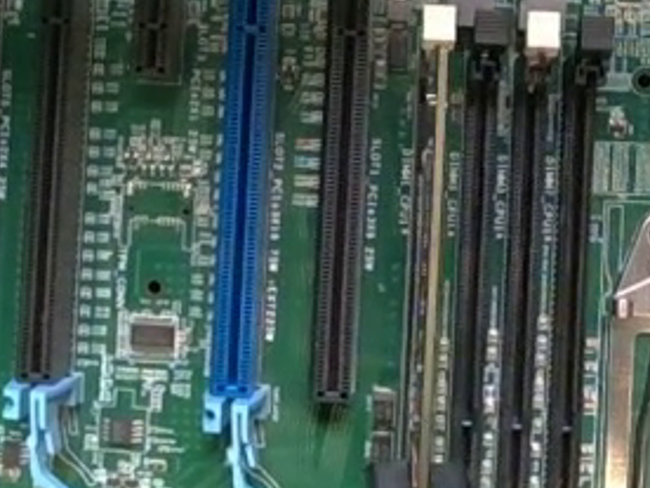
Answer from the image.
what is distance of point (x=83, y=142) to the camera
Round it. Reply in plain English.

Point (x=83, y=142) appears at a camera distance of 0.20 m.

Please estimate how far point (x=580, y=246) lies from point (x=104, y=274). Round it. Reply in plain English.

The segment joining point (x=580, y=246) and point (x=104, y=274) has a length of 0.10 m.

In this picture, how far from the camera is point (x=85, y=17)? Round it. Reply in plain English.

The distance between the camera and point (x=85, y=17) comes out to 0.20 m.

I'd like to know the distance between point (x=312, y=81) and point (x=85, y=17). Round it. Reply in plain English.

Point (x=312, y=81) and point (x=85, y=17) sit about 0.05 m from each other.

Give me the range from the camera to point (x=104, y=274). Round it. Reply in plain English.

The range from the camera to point (x=104, y=274) is 0.20 m.

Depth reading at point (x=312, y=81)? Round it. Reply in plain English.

The z-distance from the camera to point (x=312, y=81) is 0.20 m.

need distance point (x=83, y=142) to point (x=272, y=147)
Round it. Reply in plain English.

Point (x=83, y=142) and point (x=272, y=147) sit about 0.04 m from each other.

